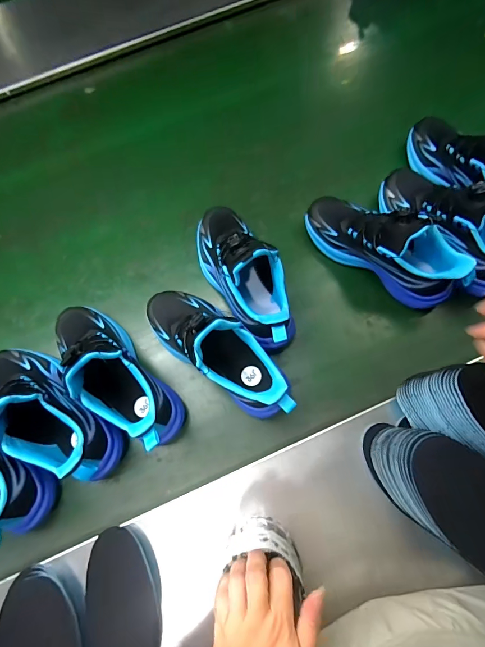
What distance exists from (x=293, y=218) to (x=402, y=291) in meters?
0.210

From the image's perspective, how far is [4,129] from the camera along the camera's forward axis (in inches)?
26.88

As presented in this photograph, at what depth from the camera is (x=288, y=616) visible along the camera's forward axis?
290 mm

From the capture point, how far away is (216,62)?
75.8 centimetres

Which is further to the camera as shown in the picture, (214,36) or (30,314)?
(214,36)

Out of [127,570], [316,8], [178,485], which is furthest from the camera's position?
[316,8]

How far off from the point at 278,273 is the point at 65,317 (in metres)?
0.305

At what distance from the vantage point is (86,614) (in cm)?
40.4

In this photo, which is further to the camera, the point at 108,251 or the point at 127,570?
the point at 108,251

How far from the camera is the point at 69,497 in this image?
479mm

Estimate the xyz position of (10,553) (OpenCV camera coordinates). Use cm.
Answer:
(-30.4, 30.1, 46.3)

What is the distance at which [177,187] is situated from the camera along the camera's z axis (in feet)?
1.971

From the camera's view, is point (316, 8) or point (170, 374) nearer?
point (170, 374)

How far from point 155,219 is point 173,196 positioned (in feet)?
0.169

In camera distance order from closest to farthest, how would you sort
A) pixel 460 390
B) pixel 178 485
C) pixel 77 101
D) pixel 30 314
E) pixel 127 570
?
pixel 460 390
pixel 127 570
pixel 178 485
pixel 30 314
pixel 77 101

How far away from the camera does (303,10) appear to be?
768 millimetres

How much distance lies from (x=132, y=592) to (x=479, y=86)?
101.6 centimetres

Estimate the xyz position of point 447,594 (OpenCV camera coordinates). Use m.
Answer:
(0.219, 0.289, 0.376)

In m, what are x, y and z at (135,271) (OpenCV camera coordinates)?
(-0.172, -0.083, 0.567)

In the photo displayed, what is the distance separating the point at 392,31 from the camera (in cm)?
78.8

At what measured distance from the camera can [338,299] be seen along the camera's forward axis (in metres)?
0.566

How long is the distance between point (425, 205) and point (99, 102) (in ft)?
2.099

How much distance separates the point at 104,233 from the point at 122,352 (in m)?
0.255
